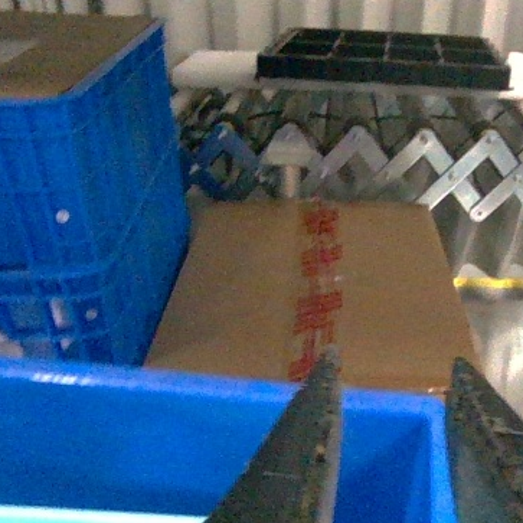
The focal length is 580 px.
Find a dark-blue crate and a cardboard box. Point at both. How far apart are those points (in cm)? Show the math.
Dark-blue crate: pixel (23, 128), depth ≈ 46.9 cm
Cardboard box: pixel (283, 275), depth ≈ 79.6 cm
Gap across the image ≈ 22.7 cm
Depth gap = 79.6 - 46.9 = 32.7 cm
Total distance = sqrt(gap across the image^2 + depth gap^2) = sqrt(22.7^2 + 32.7^2) = 39.8 cm
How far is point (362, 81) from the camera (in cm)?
107.0
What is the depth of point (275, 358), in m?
0.661
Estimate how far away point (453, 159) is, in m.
0.998
